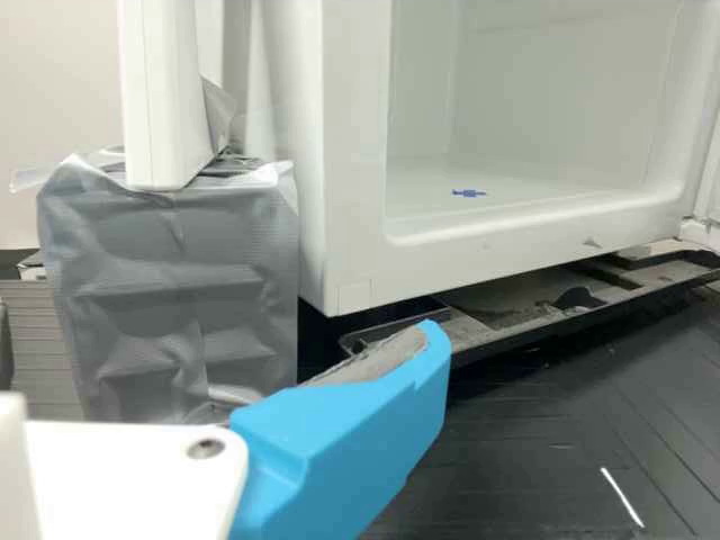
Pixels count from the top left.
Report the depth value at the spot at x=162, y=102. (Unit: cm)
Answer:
About 18 cm.
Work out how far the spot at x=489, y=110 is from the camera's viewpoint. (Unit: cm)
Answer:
Looks like 53 cm.
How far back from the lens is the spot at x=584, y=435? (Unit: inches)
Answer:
The spot at x=584, y=435 sits about 9 in away.
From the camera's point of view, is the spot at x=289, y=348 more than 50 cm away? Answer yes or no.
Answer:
no
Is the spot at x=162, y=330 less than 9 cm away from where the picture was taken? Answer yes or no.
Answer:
no
